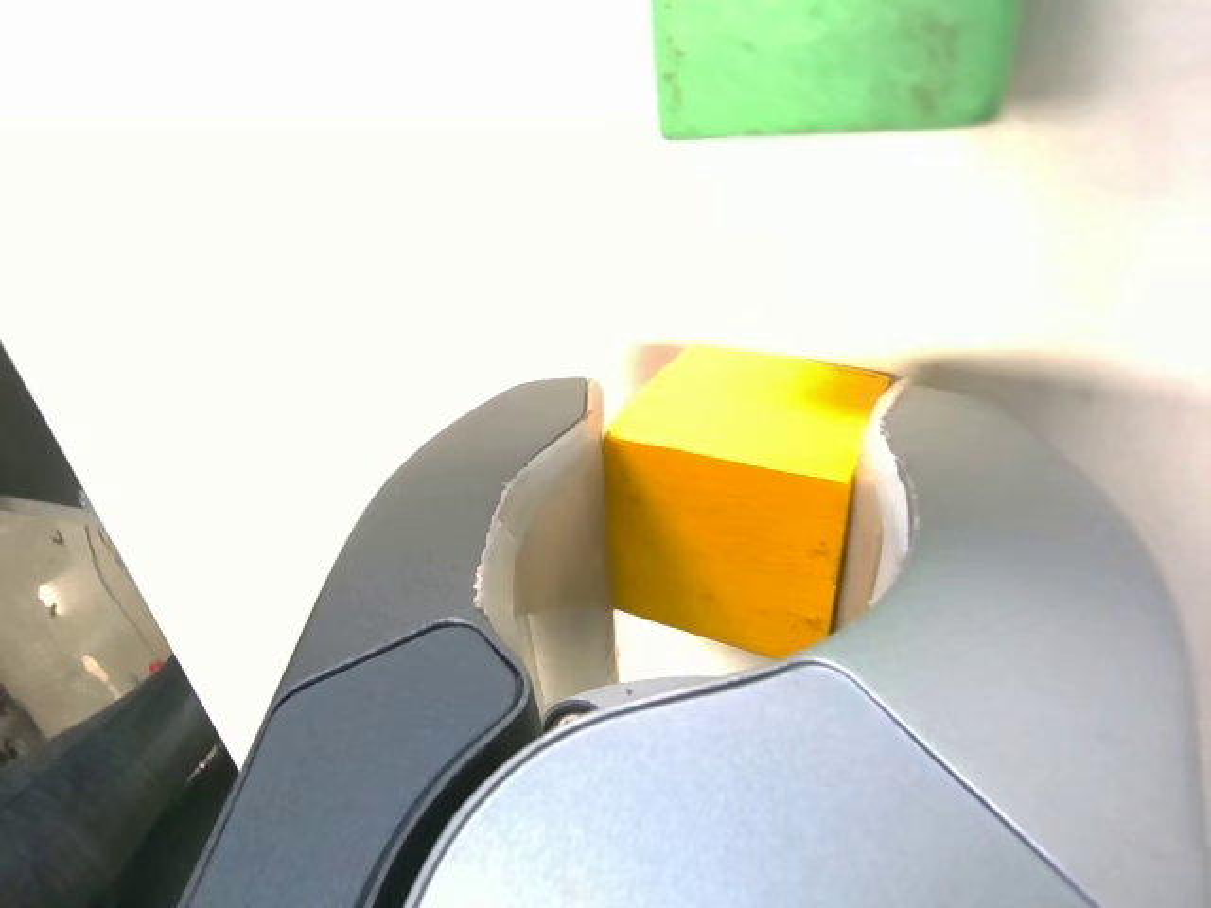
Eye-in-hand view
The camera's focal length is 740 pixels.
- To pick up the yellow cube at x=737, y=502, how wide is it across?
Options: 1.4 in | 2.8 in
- 1.4 in
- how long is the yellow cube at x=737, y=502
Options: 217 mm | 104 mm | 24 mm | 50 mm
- 50 mm
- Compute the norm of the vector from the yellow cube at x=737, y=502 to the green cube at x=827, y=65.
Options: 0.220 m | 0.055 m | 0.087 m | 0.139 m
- 0.055 m
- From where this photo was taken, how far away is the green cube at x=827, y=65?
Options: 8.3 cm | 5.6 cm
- 8.3 cm
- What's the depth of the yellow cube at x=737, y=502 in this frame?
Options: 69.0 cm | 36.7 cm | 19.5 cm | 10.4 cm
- 10.4 cm
